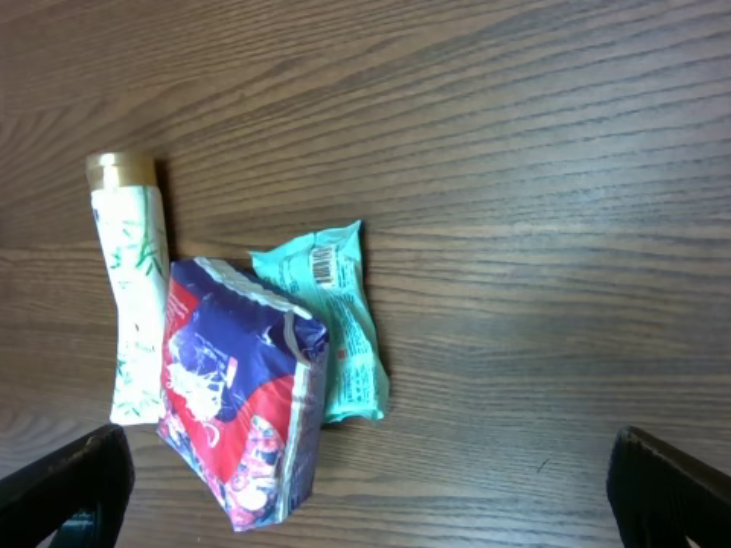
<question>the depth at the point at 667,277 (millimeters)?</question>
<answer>256</answer>
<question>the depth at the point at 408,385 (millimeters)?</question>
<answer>319</answer>
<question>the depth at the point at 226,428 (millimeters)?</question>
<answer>269</answer>
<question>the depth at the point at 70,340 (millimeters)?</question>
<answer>450</answer>
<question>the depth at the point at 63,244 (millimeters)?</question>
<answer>446</answer>
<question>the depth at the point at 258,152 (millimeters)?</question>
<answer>354</answer>
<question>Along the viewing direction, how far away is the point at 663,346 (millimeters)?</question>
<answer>259</answer>
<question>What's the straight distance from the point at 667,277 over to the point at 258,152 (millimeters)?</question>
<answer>269</answer>
